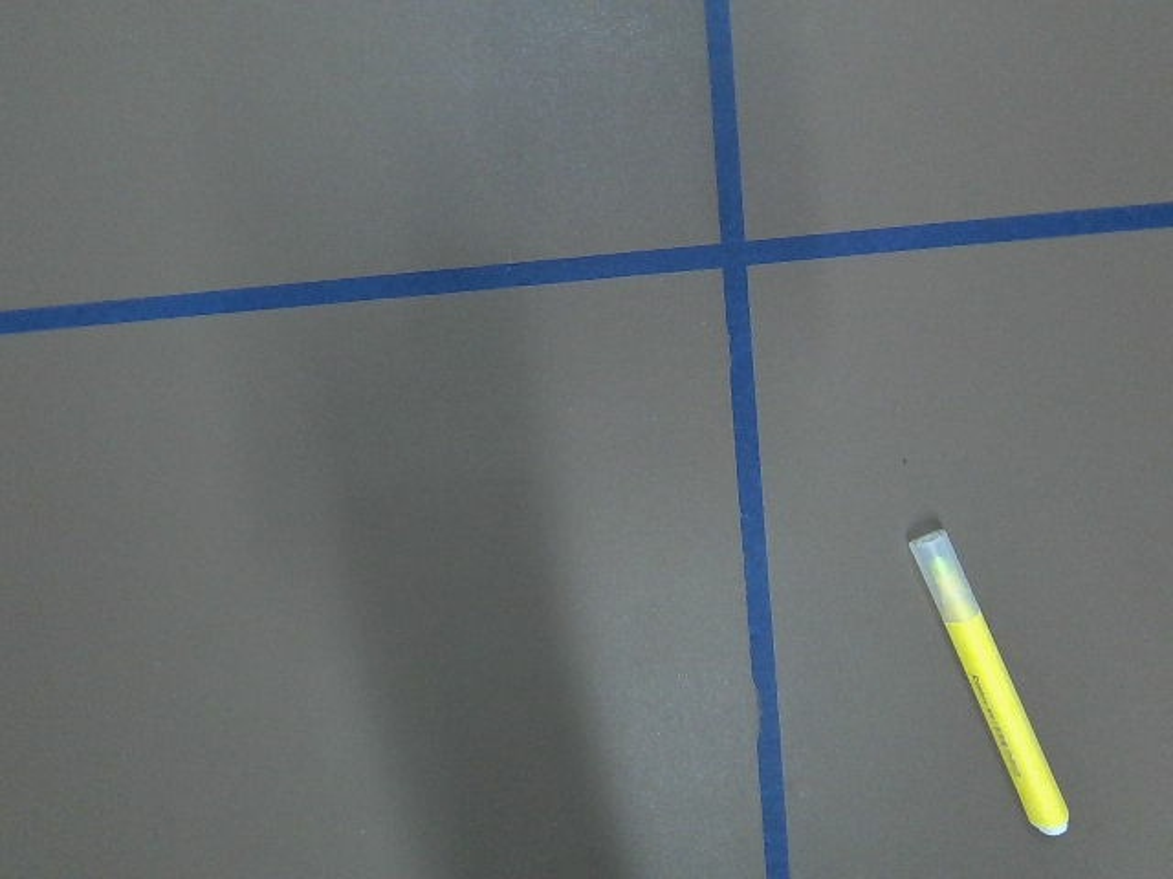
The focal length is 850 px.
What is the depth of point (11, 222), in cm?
36.9
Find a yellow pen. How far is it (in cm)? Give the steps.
Position in the image: (1003, 713)
Opposite edges: (926, 536), (1057, 834)
Size in the image = √((1057 − 926)² + (834 − 536)²) = 326 px
Physical size ≈ 13.5 cm
Depth = focal length × physical size ÷ size in the image = 850 × 13.5 ÷ 326 = 35.2 cm
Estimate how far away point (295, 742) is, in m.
0.375
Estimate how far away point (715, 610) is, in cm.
36.1
